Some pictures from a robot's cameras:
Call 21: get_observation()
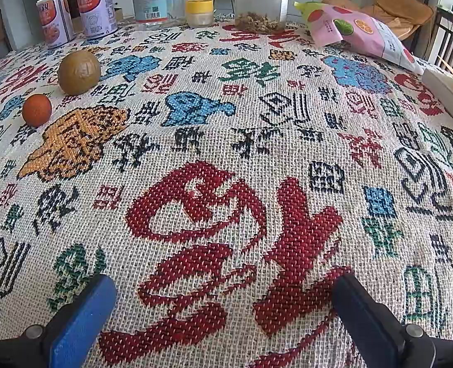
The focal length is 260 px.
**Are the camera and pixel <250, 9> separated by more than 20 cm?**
yep

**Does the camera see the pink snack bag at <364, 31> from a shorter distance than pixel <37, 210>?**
nope

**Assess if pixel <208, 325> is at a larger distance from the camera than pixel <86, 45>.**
nope

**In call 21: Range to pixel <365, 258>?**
approx. 11.4 cm

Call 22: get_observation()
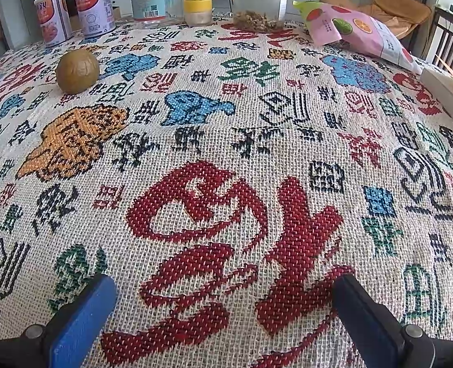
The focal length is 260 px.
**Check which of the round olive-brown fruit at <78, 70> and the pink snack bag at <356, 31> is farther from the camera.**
the pink snack bag

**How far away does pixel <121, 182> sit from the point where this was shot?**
approx. 14.6 cm

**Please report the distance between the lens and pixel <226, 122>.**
approx. 18.2 cm

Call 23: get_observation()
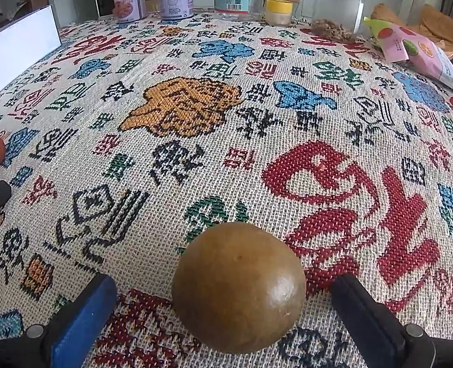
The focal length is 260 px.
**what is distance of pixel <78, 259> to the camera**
approx. 11.3 cm

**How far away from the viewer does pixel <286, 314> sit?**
approx. 7.0 cm

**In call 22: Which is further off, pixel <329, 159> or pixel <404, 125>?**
pixel <404, 125>

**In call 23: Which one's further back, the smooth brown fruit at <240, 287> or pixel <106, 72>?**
pixel <106, 72>

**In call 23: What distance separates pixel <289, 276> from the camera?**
approx. 7.4 cm

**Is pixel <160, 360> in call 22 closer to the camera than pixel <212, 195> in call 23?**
yep

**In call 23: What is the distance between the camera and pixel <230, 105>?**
approx. 19.5 cm

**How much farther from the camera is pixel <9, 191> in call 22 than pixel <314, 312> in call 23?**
4.3 cm

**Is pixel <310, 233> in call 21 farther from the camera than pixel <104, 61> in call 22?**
nope

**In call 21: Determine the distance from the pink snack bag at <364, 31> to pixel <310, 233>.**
approx. 32.6 cm

